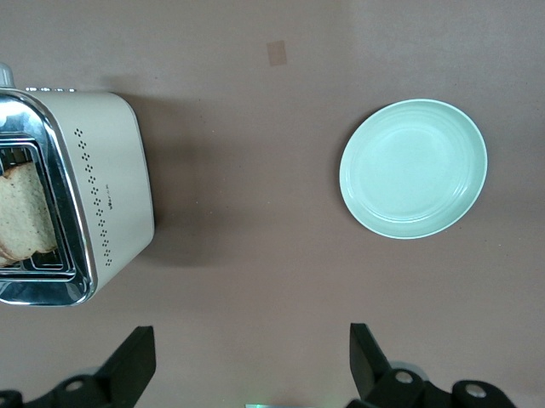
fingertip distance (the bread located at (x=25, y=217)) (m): 0.317
